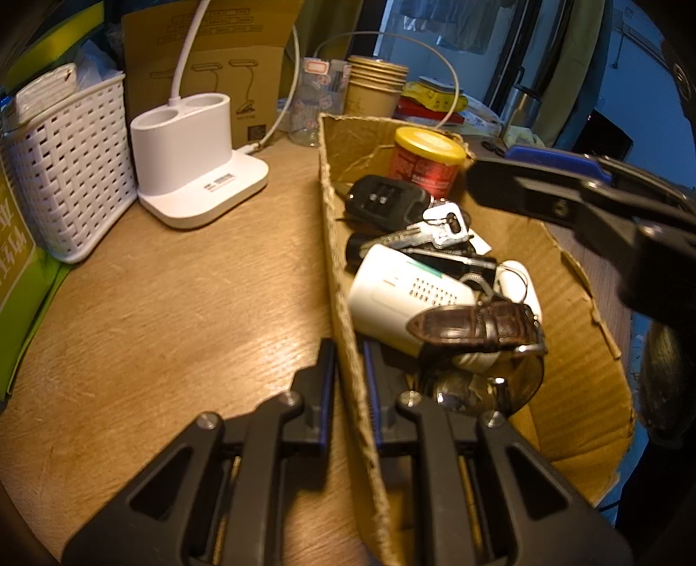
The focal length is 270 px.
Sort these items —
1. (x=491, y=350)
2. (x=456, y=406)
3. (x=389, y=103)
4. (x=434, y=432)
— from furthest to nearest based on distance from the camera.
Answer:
1. (x=389, y=103)
2. (x=456, y=406)
3. (x=491, y=350)
4. (x=434, y=432)

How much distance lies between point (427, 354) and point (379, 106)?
28.3 cm

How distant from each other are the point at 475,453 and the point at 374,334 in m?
0.070

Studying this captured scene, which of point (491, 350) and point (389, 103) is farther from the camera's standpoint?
point (389, 103)

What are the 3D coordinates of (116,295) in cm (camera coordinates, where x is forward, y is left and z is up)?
(12.2, 14.4, -0.9)

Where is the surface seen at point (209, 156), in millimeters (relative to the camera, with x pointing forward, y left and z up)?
(185, 114, 105)

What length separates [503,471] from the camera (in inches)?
1.74

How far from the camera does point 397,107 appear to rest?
0.372 metres

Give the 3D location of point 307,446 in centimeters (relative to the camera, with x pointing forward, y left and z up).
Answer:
(6.4, 1.1, -4.6)

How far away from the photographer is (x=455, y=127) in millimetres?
439

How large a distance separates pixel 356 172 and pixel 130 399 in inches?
9.32

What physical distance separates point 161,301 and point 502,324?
170 millimetres

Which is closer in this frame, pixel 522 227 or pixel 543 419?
pixel 543 419

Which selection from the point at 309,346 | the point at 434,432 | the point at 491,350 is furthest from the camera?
the point at 309,346

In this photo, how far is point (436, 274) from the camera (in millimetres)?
118

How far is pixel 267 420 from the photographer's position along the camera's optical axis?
6.6cm

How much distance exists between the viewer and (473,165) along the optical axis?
0.273ft

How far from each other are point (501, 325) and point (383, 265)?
2.17 inches

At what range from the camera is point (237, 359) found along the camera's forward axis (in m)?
0.120

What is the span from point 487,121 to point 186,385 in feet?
2.323

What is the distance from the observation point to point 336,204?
0.207 m

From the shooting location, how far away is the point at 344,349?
0.089 meters

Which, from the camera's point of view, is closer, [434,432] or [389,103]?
[434,432]
